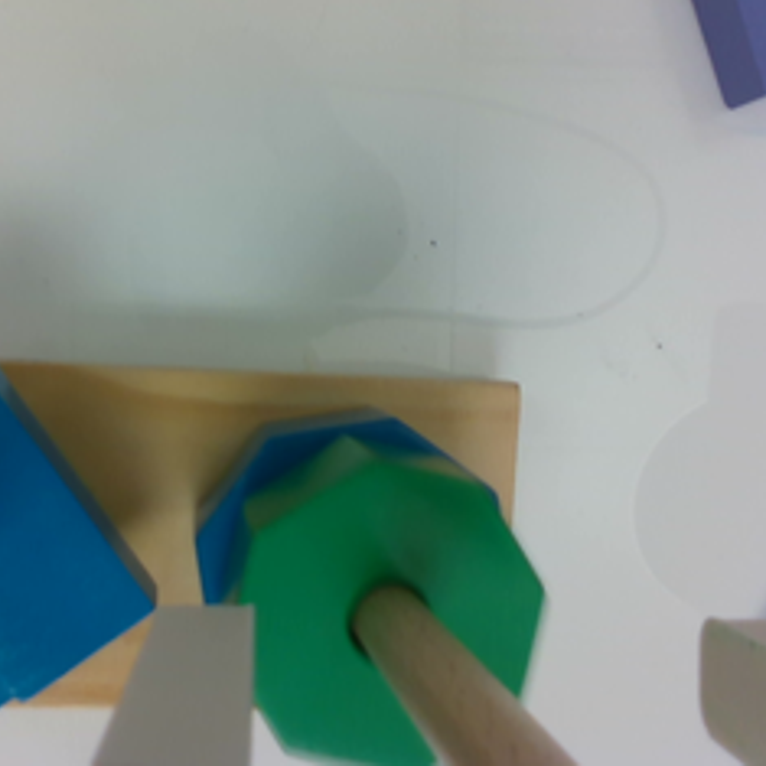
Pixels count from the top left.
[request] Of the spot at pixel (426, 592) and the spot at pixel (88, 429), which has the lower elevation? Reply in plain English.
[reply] The spot at pixel (88, 429) is lower.
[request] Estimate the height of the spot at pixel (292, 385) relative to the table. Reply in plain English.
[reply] Its height is 0.7 in.
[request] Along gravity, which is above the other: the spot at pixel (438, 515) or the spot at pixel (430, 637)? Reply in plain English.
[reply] It's the spot at pixel (430, 637).
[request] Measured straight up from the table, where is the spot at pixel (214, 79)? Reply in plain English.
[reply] Its height is 0.0 in.
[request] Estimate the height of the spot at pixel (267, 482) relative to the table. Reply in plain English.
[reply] Its height is 2.1 in.
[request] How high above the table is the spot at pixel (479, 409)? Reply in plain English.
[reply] It's 0.7 in up.
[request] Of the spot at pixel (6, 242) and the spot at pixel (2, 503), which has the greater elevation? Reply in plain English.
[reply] The spot at pixel (2, 503) is higher.
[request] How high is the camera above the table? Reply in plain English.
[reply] The camera is at 10.6 in.
